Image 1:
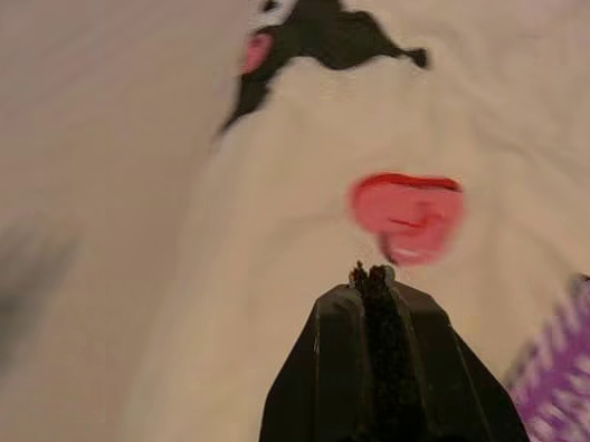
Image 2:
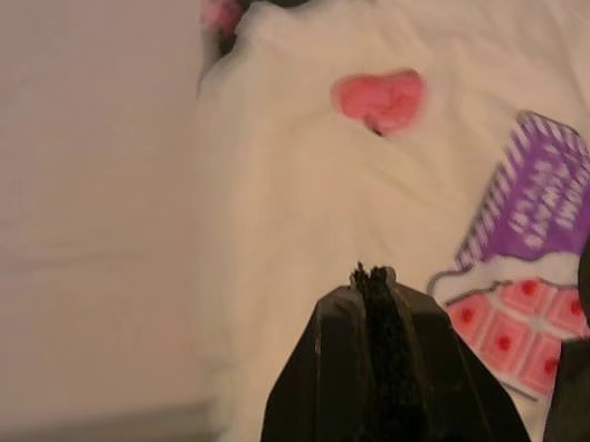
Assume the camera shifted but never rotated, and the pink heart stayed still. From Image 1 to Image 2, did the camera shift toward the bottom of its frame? yes
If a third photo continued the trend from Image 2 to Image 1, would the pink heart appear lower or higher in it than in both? lower
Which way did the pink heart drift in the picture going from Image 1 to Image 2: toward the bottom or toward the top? toward the top
